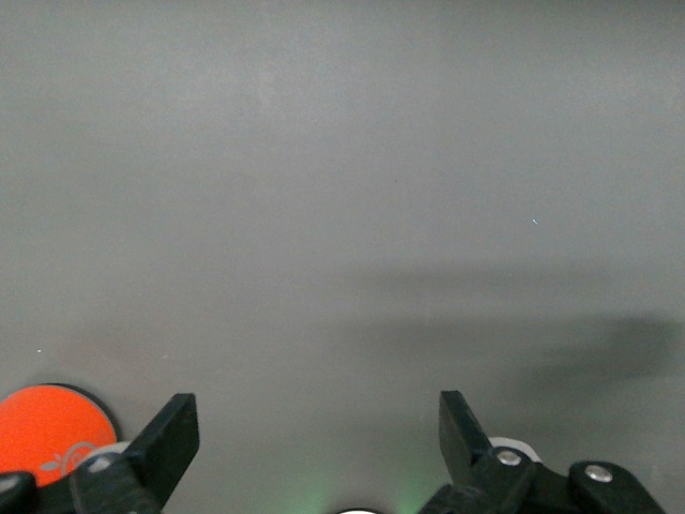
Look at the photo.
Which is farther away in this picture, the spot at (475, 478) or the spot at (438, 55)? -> spot at (438, 55)
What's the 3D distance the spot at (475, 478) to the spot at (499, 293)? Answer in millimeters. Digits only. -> 496
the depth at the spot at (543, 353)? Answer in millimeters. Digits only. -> 583
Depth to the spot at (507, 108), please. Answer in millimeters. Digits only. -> 510
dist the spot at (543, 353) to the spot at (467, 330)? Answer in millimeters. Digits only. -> 116
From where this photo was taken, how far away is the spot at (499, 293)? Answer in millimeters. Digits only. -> 564
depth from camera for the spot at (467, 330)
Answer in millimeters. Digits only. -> 576
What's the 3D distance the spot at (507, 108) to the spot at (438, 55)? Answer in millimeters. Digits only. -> 108
